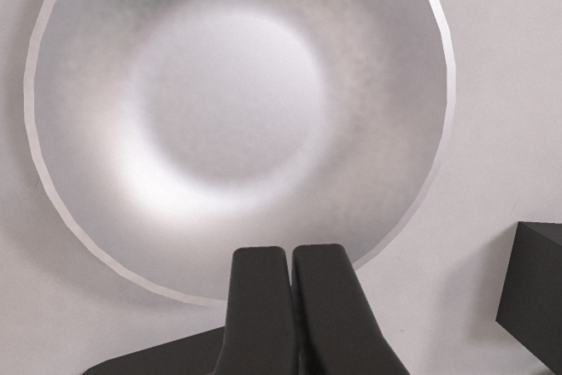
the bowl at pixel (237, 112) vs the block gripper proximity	bowl
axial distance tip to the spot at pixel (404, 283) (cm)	10.2
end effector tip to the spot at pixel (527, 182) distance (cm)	17.7
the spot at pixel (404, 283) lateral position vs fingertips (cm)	6.5 to the right
